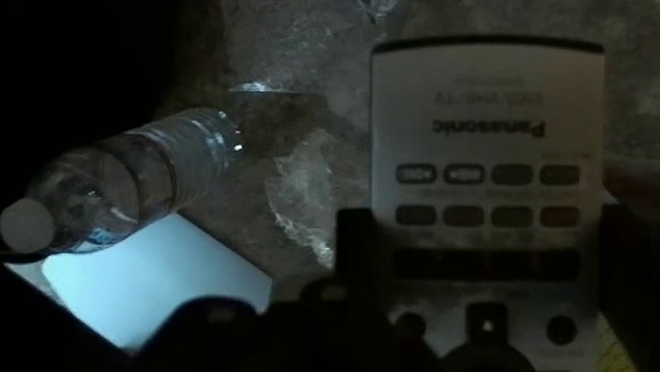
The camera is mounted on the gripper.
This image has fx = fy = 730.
Query: From where the camera is, is point (197,179) the more distant one compared to point (576,209)?
Result: Yes
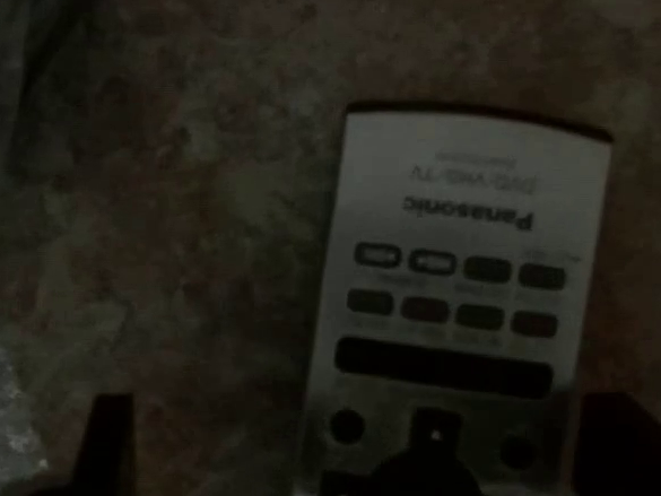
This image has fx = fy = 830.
Query: From where the camera is, is the mottled brown tabletop at (176,276) the more distant one compared to the Panasonic remote at (444,362)?
Result: Yes
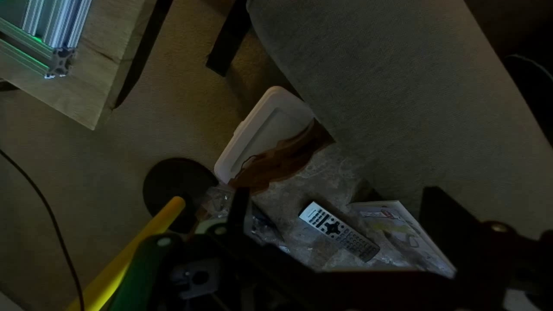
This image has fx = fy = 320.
Query: From where the camera is, is point (50,123) the more distant one compared to the flat printed case at (402,233)?
Result: Yes
